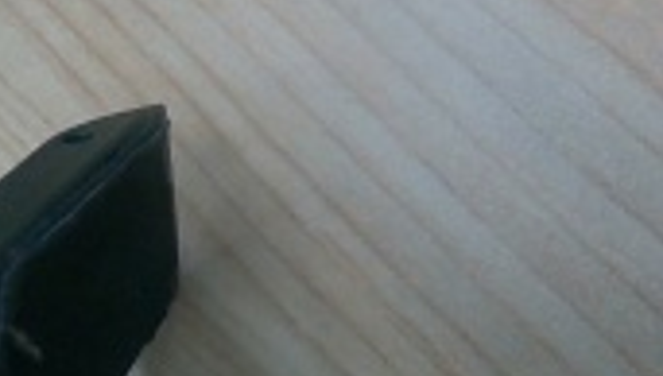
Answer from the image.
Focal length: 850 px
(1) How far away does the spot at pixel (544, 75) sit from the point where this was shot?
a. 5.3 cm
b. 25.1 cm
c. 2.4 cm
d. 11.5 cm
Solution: d
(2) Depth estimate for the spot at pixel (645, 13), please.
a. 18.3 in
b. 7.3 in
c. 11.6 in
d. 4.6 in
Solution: d
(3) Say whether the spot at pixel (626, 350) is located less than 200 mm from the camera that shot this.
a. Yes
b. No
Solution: a
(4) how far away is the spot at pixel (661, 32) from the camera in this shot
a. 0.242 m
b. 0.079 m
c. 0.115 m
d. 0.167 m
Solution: c
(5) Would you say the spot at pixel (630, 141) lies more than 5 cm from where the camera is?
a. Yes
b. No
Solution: a
